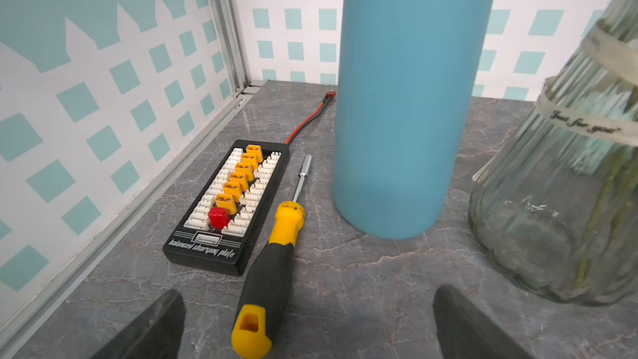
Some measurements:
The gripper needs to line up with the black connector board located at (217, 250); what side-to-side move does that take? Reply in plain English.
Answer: 71 millimeters to the left to line up with the black connector board.
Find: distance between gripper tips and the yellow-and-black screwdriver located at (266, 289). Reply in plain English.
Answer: About 83 millimeters.
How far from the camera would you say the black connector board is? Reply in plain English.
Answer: Somewhere near 203 millimeters.
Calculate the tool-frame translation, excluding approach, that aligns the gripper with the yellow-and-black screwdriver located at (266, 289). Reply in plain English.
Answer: To center the yellow-and-black screwdriver located at (266, 289) on the tool axis, the gripper moves 26 millimeters to the left and 59 millimeters down.
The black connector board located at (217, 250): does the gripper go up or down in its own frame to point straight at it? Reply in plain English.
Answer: To aim directly at the black connector board located at (217, 250), the end effector must shift, in its own frame, down.
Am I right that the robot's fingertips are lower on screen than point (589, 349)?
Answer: No.
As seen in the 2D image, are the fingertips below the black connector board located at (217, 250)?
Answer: Yes.
